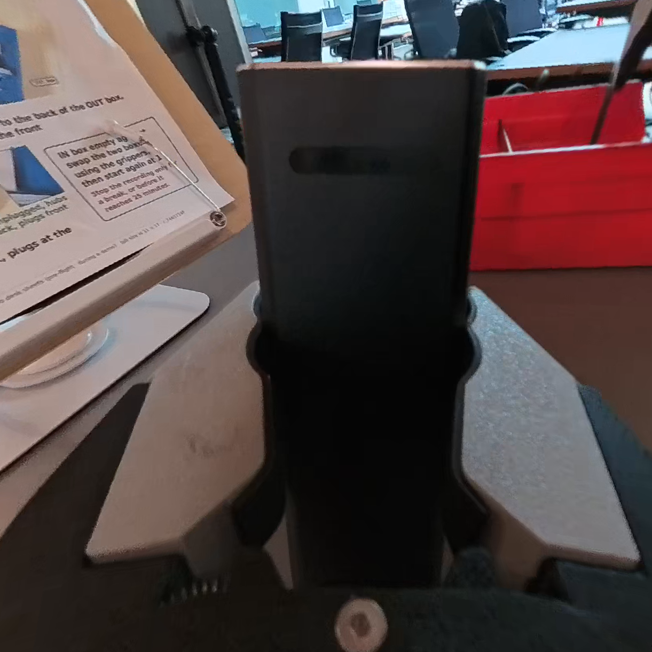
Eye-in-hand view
(1) Is it the case that pixel [421, 569] is closer to the camera than pixel [307, 118]? Reply YES or NO.
Solution: NO.
(2) What's the depth to pixel [561, 118]?
Solution: Approx. 437 mm.
(3) Depth estimate for pixel [136, 536], please.
Solution: Approx. 66 mm.
(4) Pixel [521, 263] is how far from pixel [307, 118]?
Solution: Approx. 316 mm.
(5) Please compute the straight-line distance between pixel [136, 536] and pixel [561, 118].
Solution: Approx. 531 mm.
(6) Straight-line distance, pixel [421, 569] to pixel [541, 470]?
Solution: Approx. 73 mm.
